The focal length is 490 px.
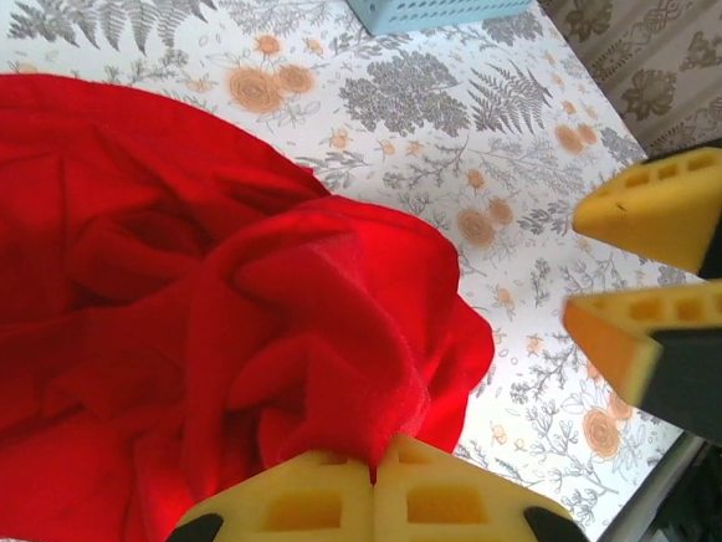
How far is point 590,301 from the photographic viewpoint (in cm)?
17.0

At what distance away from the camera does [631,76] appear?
65.7 cm

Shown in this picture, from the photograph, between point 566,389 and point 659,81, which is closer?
point 566,389

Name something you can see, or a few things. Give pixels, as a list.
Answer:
- t-shirt [274, 316]

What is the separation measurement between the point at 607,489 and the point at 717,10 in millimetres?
559

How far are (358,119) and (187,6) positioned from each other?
0.166 m

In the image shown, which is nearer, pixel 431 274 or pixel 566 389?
pixel 431 274

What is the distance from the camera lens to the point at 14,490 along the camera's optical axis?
0.708 ft

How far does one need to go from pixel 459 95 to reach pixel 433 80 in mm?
32

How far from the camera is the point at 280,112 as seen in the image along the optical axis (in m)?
0.393

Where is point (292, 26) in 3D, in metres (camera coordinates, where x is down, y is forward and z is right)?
(-0.221, 0.440, -0.062)

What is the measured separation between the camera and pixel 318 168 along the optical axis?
15.21 inches

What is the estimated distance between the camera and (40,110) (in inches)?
11.73

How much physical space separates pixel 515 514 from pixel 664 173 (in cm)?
19.6

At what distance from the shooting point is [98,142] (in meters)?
0.273

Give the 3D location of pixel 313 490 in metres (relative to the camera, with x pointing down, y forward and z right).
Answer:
(0.032, 0.071, -0.007)

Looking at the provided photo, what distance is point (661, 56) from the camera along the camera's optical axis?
622mm

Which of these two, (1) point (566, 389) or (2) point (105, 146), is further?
(1) point (566, 389)
